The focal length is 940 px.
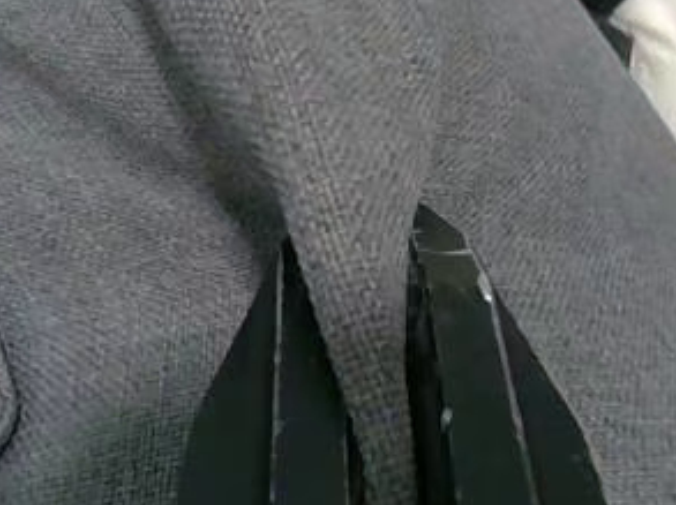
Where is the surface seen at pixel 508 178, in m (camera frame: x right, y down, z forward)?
(0.025, -0.011, 0.138)

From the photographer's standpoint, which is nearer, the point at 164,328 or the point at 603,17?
the point at 164,328

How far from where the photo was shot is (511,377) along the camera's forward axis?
0.265 ft

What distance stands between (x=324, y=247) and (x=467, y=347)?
0.016 meters

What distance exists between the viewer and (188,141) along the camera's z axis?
11.9cm

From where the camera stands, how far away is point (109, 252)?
0.119 m

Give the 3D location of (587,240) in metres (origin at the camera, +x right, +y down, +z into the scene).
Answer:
(0.036, -0.002, 0.140)

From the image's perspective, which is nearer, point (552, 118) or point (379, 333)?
point (379, 333)

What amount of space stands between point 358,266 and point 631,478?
0.049 m

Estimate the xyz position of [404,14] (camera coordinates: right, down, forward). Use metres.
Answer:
(0.009, -0.033, 0.128)

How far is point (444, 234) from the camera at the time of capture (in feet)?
0.318

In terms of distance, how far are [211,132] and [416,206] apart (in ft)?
0.088

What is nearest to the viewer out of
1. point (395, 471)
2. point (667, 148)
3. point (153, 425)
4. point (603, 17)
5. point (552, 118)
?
point (395, 471)

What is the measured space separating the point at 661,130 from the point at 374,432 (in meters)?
0.120

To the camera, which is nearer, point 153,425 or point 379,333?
point 379,333

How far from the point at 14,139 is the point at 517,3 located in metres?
0.089

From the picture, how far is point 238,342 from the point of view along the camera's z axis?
8.8cm

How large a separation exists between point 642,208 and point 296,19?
73mm

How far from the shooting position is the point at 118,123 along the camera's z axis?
12.4 centimetres

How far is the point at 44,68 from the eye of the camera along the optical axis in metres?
0.128

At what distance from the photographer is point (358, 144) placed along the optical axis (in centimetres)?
9.9

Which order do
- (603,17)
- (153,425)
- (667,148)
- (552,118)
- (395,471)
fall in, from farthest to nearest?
(603,17) > (667,148) > (552,118) > (153,425) > (395,471)

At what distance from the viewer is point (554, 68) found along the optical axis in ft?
0.526
